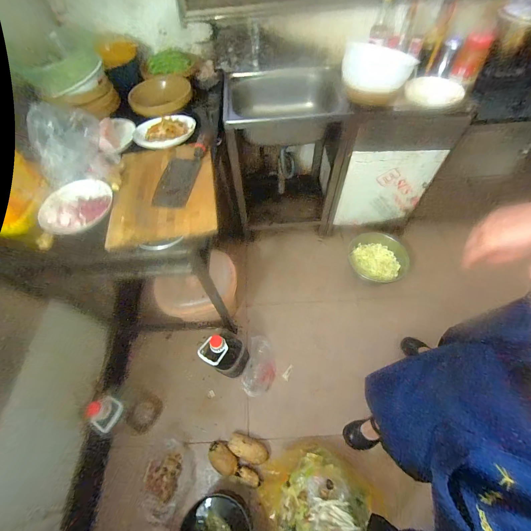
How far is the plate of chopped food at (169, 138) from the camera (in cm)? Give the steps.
Opposite edges: (133, 139), (195, 127)
Real span ~ 20.9 cm
Span in the image = sqrt((195 - 133)**2 + (139 - 127)**2) = 63 px
Focal length ~ 260 px
Depth = focal length * real span / span in the image = 260 * 20.9 / 63 = 86.3 cm
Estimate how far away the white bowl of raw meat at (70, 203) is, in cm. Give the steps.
Opposite edges: (40, 227), (111, 188)
Real span ~ 21.9 cm
Span in the image = sqrt((111 - 40)**2 + (227 - 188)**2) = 81 px
Depth = focal length * real span / span in the image = 260 * 21.9 / 81 = 70.3 cm
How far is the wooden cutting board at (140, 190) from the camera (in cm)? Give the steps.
Opposite edges: (109, 213), (217, 213)
Real span ~ 30.2 cm
Span in the image = 217 - 109 = 108 px
Depth = focal length * real span / span in the image = 260 * 30.2 / 108 = 72.7 cm
